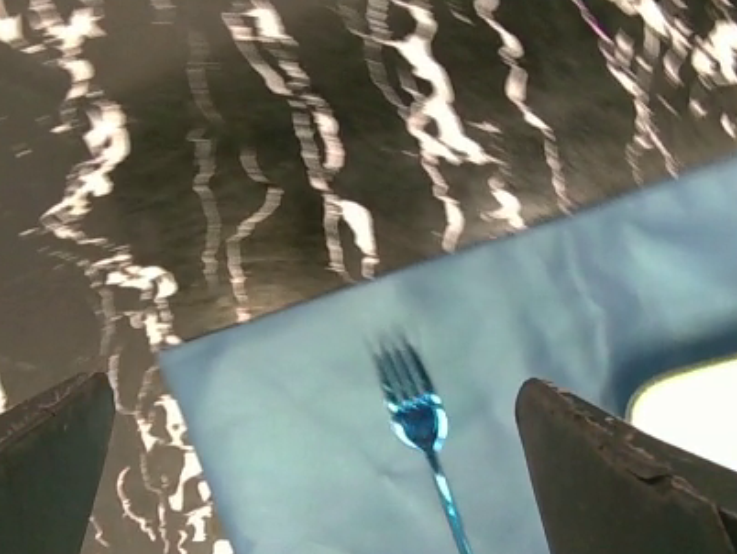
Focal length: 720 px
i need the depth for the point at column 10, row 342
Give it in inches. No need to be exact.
13 in
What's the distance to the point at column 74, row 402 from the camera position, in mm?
126 mm
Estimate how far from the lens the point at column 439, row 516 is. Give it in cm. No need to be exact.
35 cm
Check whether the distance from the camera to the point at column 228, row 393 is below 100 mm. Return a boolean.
false
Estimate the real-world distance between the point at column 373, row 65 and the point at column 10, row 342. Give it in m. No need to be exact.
0.22 m
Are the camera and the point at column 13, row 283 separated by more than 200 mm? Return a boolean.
true
